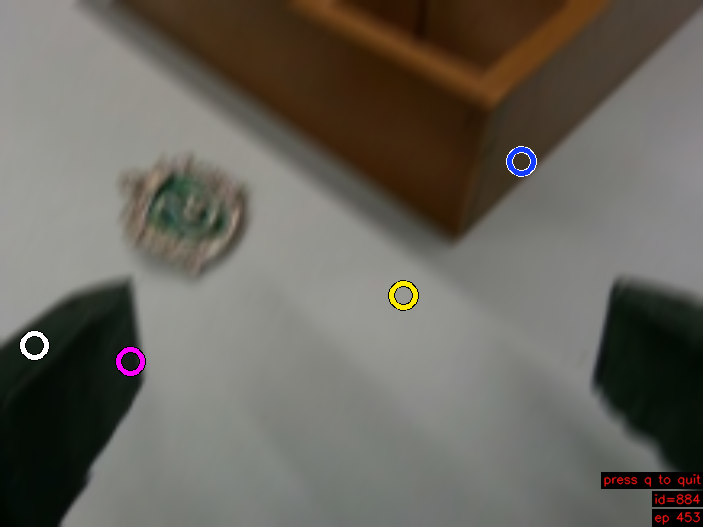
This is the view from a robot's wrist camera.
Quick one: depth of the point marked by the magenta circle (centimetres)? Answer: 8.4
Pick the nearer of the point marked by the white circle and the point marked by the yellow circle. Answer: point marked by the white circle
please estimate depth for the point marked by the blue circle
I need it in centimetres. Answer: 13.4
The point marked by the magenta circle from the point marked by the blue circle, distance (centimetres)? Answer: 11.0
